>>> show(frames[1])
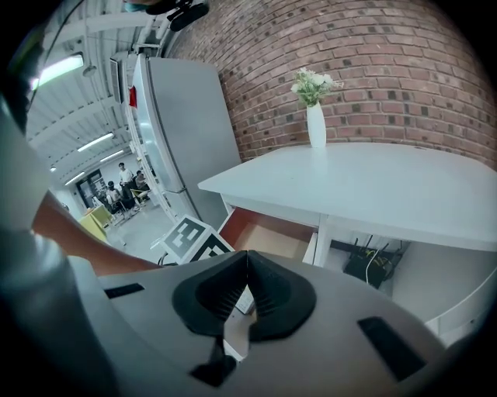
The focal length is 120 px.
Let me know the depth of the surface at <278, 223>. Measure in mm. 343 millimeters
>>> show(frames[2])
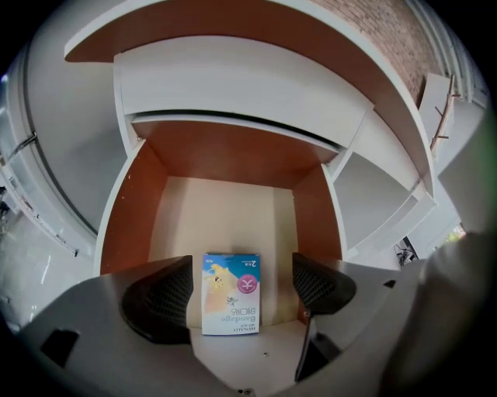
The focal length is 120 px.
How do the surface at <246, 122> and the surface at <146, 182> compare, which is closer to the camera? The surface at <246, 122>
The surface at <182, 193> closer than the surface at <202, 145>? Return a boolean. False
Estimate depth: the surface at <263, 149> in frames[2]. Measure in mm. 157 millimeters
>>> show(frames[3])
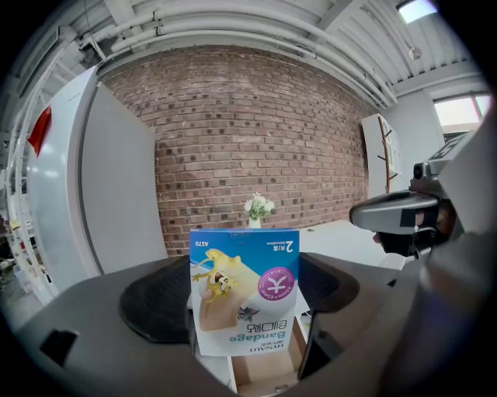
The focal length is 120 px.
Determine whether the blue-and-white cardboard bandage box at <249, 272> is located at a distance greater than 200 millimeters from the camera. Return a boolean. False
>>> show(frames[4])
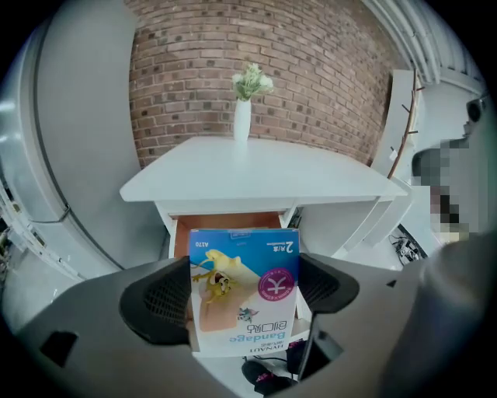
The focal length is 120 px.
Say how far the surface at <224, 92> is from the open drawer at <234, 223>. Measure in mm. 666 millimeters
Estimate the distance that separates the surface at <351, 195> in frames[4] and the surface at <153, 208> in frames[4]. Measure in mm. 1097 millimeters
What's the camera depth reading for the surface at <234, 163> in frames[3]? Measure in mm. 776 millimeters
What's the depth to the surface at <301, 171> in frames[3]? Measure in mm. 891 millimeters
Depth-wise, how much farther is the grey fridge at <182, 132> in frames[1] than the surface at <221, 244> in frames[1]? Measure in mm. 395 millimeters
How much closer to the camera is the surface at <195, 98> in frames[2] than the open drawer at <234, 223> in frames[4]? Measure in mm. 257 millimeters
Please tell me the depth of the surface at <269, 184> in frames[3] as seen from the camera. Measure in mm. 843 millimeters
